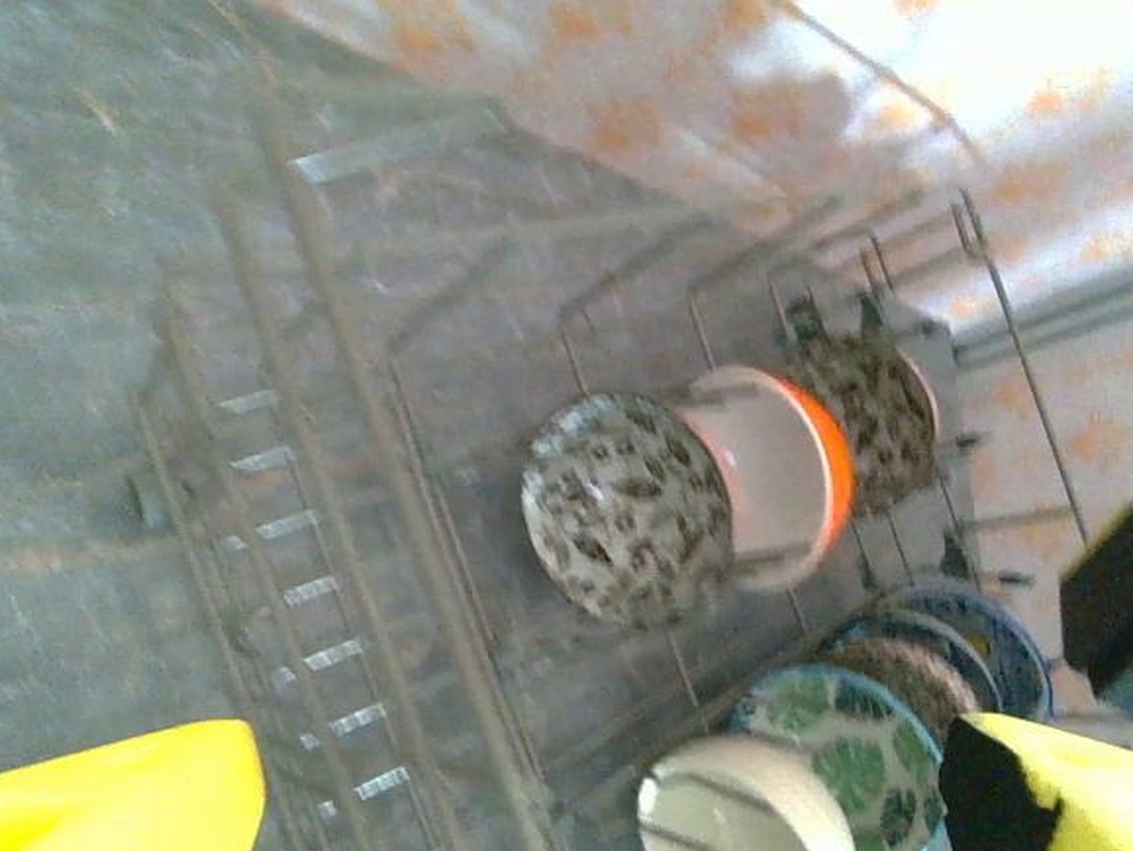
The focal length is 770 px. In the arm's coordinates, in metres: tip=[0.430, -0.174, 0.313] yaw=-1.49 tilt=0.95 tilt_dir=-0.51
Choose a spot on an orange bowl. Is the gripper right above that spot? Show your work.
Orange bowl: at (777, 481)
Spot straight below the gripper: (173, 722)
Offset right in the picture ≈ 0.246 m
Offset up in the picture ≈ 0.116 m
Picture right, in the arm's axes = (cos(yaw), sin(yaw)) = (cos(-1.49), sin(-1.49)) = (0.081, -0.997)
Picture up, in the arm's axes = (-sin(yaw), cos(yaw)) = (0.997, 0.081)
Move = offset right × picture right + offset up × picture up = 0.246 × (0.081, -0.997) + 0.116 × (0.997, 0.081) = (0.136, -0.236) m
Target = tip + move = (0.430, -0.174) + (0.136, -0.236) = (0.566, -0.410) m
Distance to move = √(0.136² + (-0.236)²) = 0.272 m
Lined up (within 0.02 m)? 0.272 ≥ 0.02, so no
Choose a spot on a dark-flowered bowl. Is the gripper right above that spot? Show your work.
Dark-flowered bowl: at (626, 510)
Spot straight below the gripper: (173, 722)
Offset right in the picture ≈ 0.192 m
Offset up in the picture ≈ 0.105 m
Picture right, in the arm's axes = (cos(yaw), sin(yaw)) = (cos(-1.49), sin(-1.49)) = (0.081, -0.997)
Picture up, in the arm's axes = (-sin(yaw), cos(yaw)) = (0.997, 0.081)
Move = offset right × picture right + offset up × picture up = 0.192 × (0.081, -0.997) + 0.105 × (0.997, 0.081) = (0.120, -0.183) m
Target = tip + move = (0.430, -0.174) + (0.120, -0.183) = (0.550, -0.357) m
Distance to move = √(0.120² + (-0.183)²) = 0.219 m
Lined up (within 0.02 m)? 0.219 ≥ 0.02, so no
